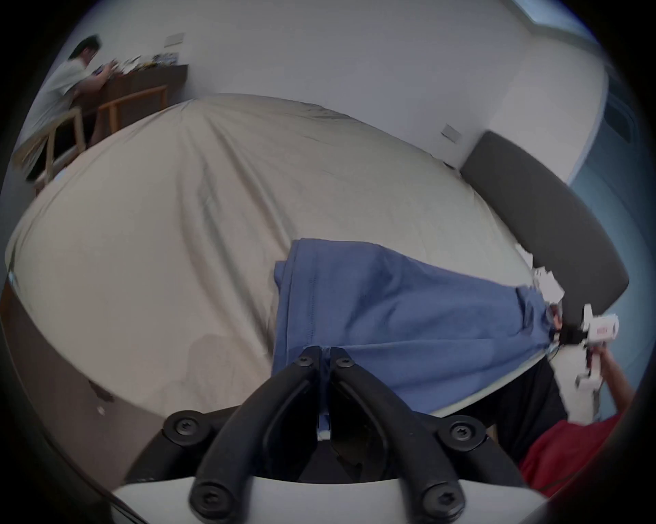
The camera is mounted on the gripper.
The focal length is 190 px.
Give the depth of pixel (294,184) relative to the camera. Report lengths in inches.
~11.8 inches
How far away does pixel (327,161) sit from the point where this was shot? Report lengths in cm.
~40.7 centimetres
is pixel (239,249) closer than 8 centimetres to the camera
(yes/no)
no
